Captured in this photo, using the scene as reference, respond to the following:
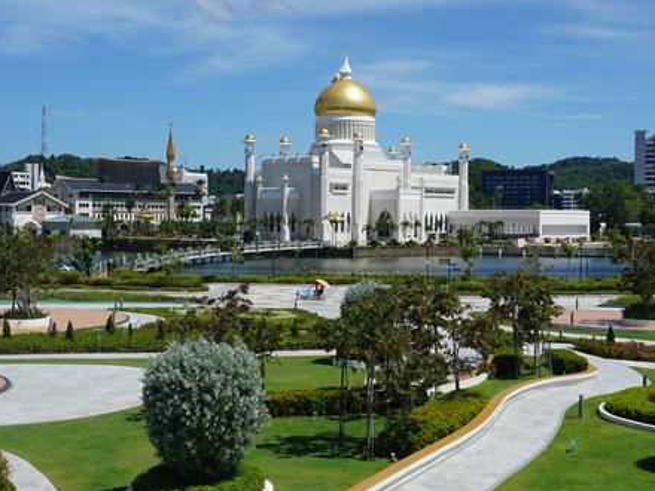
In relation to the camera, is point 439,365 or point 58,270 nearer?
point 439,365

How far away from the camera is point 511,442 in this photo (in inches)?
957

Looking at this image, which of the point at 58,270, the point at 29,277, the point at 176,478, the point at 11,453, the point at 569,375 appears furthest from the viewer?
the point at 58,270

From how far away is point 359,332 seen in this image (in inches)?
931

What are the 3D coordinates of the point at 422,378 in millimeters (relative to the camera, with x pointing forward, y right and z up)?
(24194, 2435, -3431)

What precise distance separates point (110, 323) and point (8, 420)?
1415 cm

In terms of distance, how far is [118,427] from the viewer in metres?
25.8

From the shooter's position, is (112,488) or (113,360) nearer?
(112,488)

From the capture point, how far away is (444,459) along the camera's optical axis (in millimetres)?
22296

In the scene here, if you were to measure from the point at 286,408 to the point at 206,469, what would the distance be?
9.02 m

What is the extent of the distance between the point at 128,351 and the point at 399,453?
18430 mm

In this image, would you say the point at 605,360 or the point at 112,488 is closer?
the point at 112,488

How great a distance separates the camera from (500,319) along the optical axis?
105 ft

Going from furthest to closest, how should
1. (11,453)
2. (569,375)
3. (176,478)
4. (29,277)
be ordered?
1. (29,277)
2. (569,375)
3. (11,453)
4. (176,478)

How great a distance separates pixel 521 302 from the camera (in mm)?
32215

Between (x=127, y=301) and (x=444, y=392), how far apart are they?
32102mm

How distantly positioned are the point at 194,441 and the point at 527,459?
349 inches

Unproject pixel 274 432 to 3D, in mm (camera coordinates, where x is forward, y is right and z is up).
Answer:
(25948, -1434, -5128)

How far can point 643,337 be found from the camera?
4434 centimetres

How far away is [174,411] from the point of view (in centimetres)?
1808

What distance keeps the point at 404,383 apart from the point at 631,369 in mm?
15155

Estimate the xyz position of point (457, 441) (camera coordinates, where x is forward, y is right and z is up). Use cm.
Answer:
(2327, 323, -485)

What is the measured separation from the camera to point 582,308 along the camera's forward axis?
54.5m
